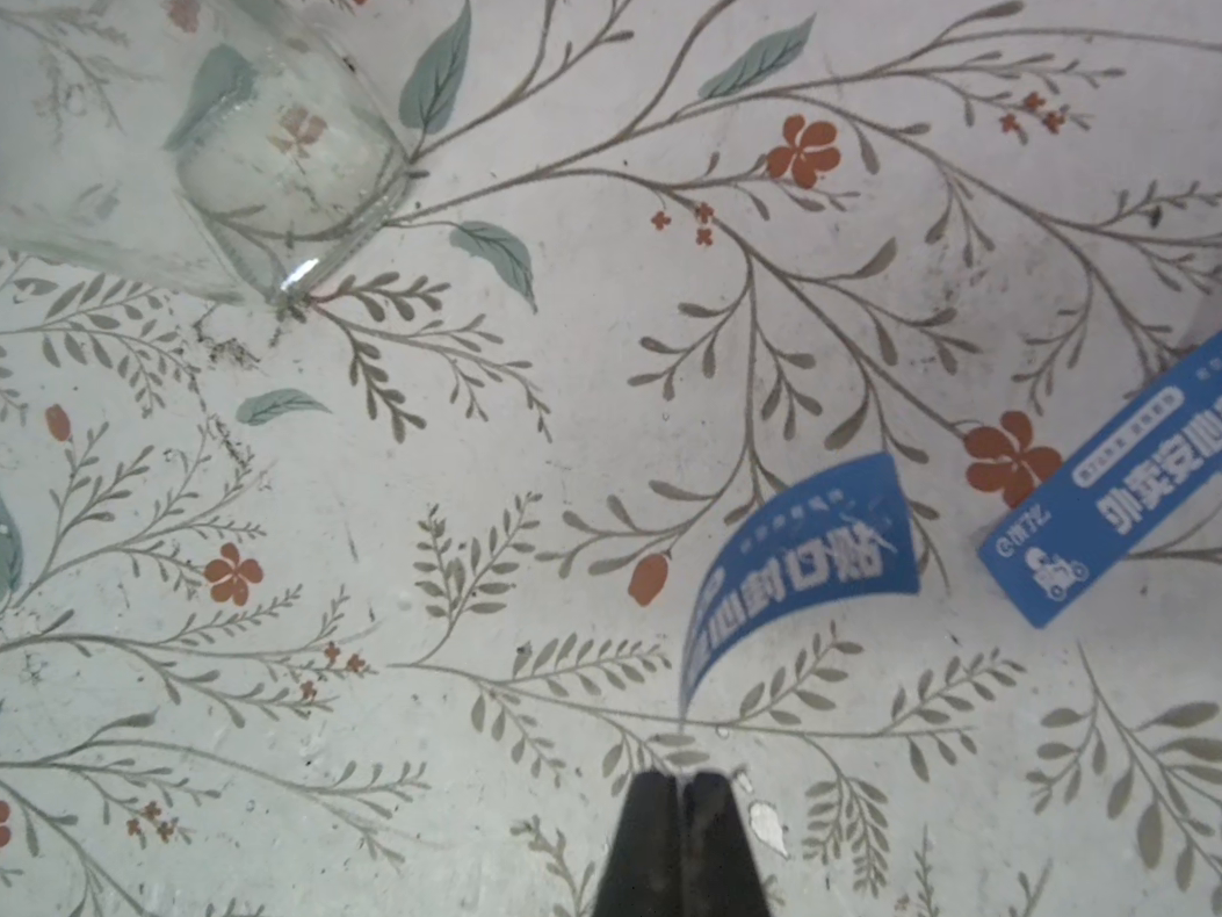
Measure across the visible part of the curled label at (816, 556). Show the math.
Physical size ≈ 5.2 cm
Edge pixels: (690, 619), (910, 511)
Size in pixels = √((910 − 690)² + (619 − 511)²) = 245 px
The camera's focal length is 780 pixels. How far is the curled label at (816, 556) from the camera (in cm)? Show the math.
Depth = focal length × physical size ÷ size in pixels = 780 × 5.2 ÷ 245 = 16.6 cm
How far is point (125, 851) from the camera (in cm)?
18.8
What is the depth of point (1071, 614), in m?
0.158
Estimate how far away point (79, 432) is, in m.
0.200
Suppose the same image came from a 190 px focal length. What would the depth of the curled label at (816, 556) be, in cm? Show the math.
Depth = focal length × physical size ÷ size in pixels = 190 × 5.2 ÷ 245 = 4.0 cm
